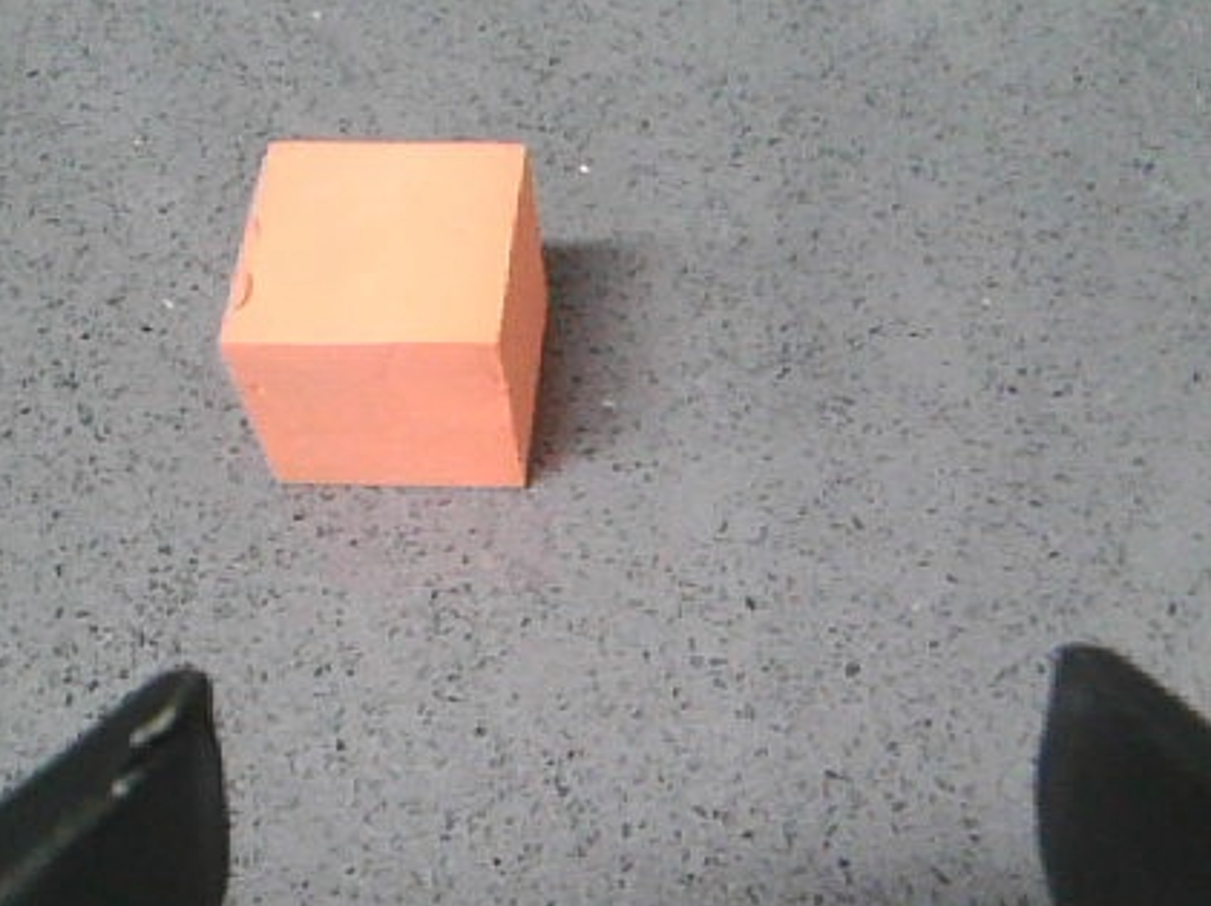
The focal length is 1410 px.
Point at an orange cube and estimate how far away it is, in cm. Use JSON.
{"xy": [384, 326], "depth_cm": 30.1}
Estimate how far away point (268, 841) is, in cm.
29.9
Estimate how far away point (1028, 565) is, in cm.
32.9
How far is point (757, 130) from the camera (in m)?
0.413
